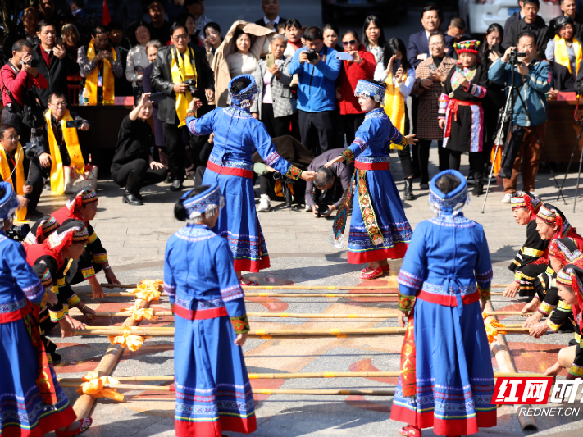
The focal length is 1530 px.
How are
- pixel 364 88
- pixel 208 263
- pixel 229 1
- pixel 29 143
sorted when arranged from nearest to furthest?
pixel 208 263 → pixel 364 88 → pixel 29 143 → pixel 229 1

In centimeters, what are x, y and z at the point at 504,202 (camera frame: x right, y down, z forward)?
(258, -20, 1846)

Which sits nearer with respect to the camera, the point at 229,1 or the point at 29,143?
the point at 29,143

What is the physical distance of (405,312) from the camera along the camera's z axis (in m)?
8.07

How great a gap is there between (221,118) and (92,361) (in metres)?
2.79

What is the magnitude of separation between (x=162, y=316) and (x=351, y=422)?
337 centimetres

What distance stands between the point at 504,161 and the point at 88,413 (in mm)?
10617

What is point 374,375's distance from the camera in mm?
9011

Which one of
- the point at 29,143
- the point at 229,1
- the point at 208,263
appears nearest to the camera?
the point at 208,263

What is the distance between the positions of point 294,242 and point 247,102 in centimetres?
385

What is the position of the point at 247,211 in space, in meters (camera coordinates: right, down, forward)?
(-0.36, -0.05, 12.40)

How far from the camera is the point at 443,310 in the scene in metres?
7.91

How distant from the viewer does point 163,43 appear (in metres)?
21.5

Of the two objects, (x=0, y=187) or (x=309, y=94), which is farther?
(x=309, y=94)

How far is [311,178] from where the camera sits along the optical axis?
39.2 ft

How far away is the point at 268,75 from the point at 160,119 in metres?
1.58

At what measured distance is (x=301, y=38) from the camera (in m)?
19.2

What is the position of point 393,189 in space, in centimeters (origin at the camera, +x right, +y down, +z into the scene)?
(89, -25, 1336)

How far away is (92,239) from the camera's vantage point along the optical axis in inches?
467

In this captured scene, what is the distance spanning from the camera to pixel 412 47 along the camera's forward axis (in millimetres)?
20408

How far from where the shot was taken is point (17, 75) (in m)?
18.1

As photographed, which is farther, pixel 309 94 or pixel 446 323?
pixel 309 94

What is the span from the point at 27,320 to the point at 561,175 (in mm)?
14268
